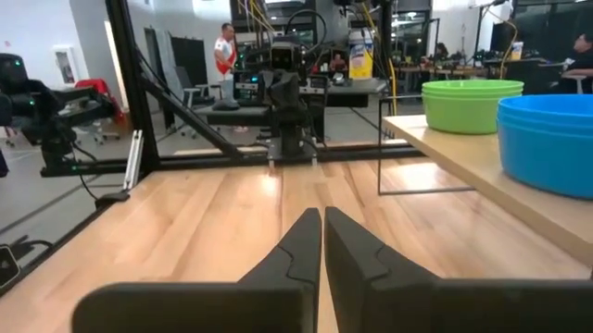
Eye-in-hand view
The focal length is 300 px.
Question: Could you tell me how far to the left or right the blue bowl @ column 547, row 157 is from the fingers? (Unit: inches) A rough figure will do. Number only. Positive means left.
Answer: -7

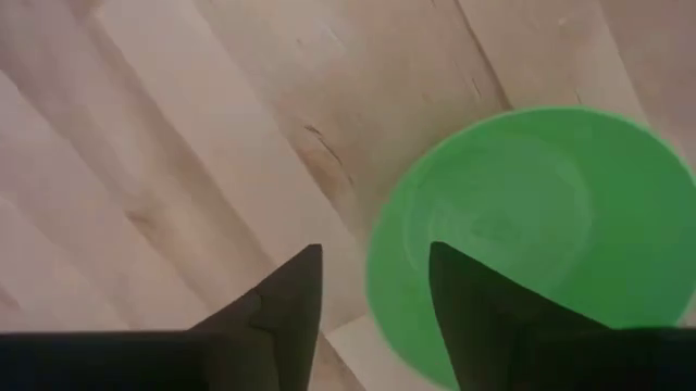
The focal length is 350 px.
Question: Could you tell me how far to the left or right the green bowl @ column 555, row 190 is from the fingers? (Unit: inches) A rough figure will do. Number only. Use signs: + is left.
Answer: -3

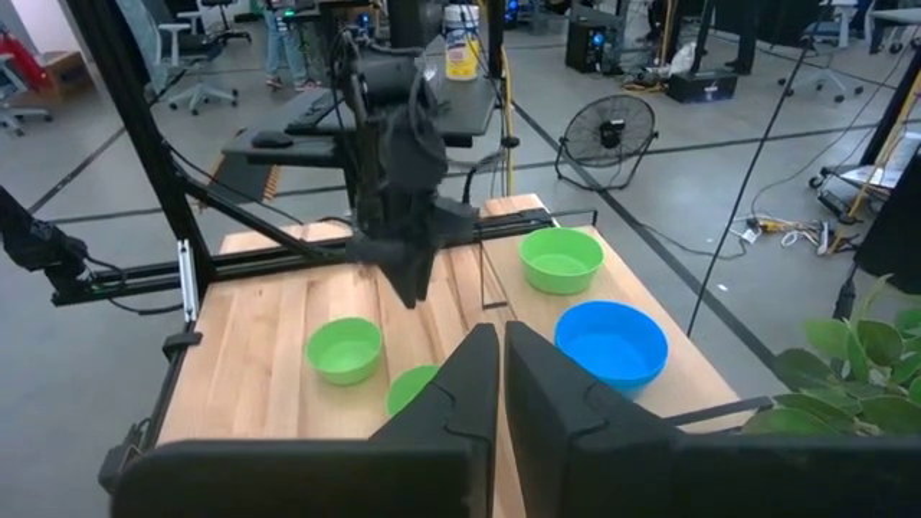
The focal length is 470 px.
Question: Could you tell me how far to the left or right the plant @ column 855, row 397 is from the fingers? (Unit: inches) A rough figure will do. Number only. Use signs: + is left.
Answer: -8

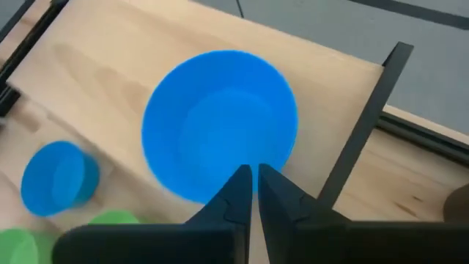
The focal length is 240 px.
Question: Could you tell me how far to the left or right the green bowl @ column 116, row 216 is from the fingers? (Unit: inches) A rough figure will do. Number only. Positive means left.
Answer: 7

